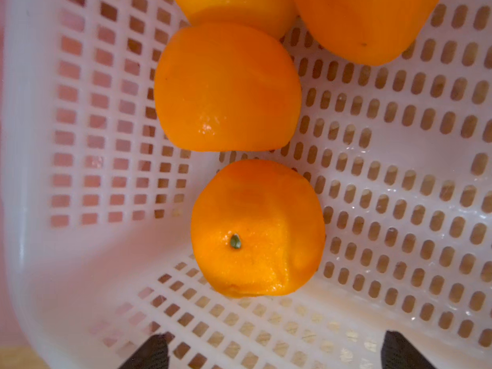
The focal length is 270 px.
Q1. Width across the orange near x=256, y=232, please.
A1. 7.3 centimeters

